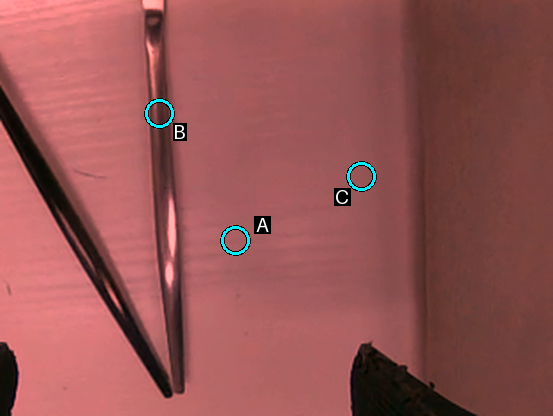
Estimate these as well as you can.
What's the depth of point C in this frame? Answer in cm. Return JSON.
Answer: {"answer_cm": 24.4}
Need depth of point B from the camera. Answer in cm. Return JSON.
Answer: {"answer_cm": 23.0}
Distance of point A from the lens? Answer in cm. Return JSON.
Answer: {"answer_cm": 24.9}
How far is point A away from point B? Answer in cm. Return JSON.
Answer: {"answer_cm": 5.2}
